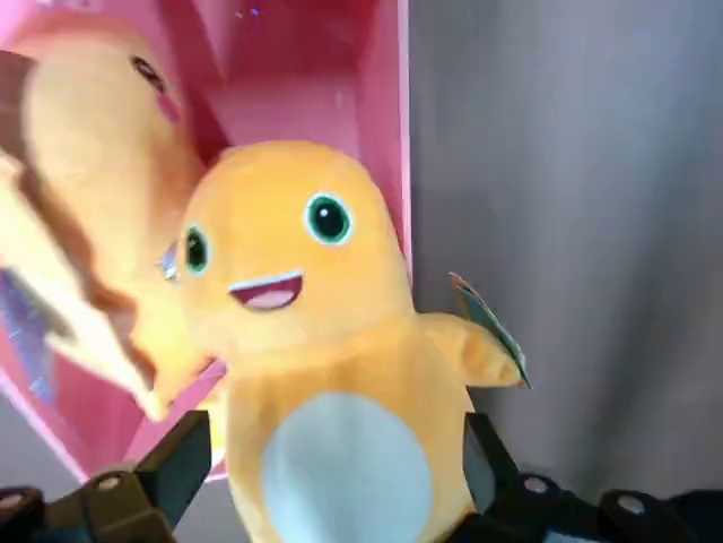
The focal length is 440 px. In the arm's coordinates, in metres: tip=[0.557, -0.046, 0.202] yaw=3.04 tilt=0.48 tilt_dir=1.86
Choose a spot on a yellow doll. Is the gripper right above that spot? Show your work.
Yellow doll: pixel (347, 402)
Spot straight below the gripper: (325, 338)
Gap right in the image ≈ 0.007 m
Gap up in the image ≈ -0.027 m
Image right, in the arm's axes = (cos(yaw), sin(yaw)) = (cos(3.04), sin(3.04)) = (-0.995, 0.101)
Image up, in the arm's axes = (-sin(yaw), cos(yaw)) = (-0.101, -0.995)
Move = gap right × image right + gap up × image up = 0.007 × (-0.995, 0.101) + (-0.027) × (-0.101, -0.995) = (-0.004, 0.028) m
Goal = tip + move = (0.557, -0.046) + (-0.004, 0.028) = (0.553, -0.018) m
Length of the move = √((-0.004)² + 0.028²) = 0.028 m
Lined up (within 0.02 m)? 0.028 ≥ 0.02, so no
